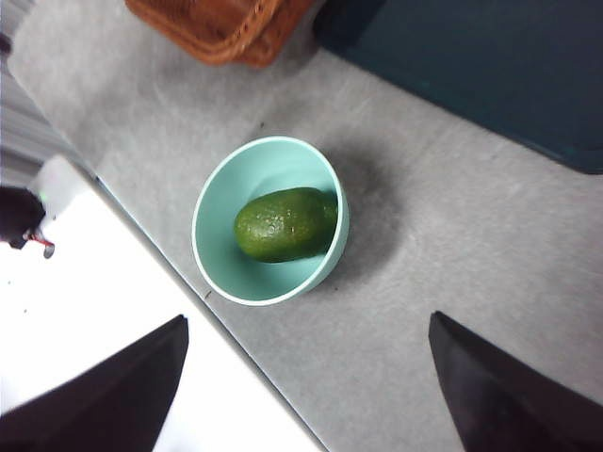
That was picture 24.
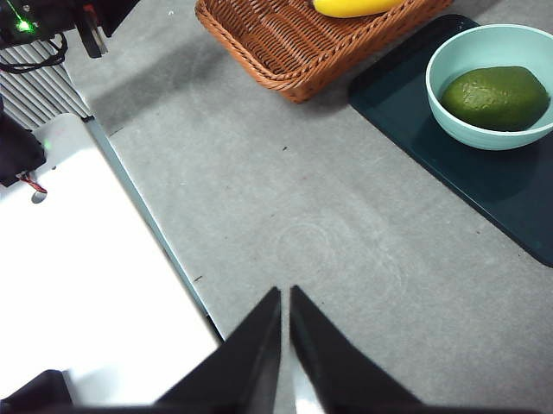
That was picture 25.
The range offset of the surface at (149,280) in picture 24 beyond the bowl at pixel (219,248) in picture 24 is 3.2 inches.
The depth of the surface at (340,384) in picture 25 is 2.8 inches.
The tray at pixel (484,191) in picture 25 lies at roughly 13.4 inches from the camera.
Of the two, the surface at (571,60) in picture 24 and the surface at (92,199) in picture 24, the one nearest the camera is the surface at (571,60) in picture 24.
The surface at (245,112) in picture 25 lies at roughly 17.3 inches from the camera.
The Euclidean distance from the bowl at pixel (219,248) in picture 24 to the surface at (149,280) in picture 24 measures 4.7 inches.
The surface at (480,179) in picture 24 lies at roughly 11.3 inches from the camera.
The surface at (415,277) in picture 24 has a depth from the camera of 11.5 inches.
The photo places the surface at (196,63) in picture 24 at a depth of 17.4 inches.
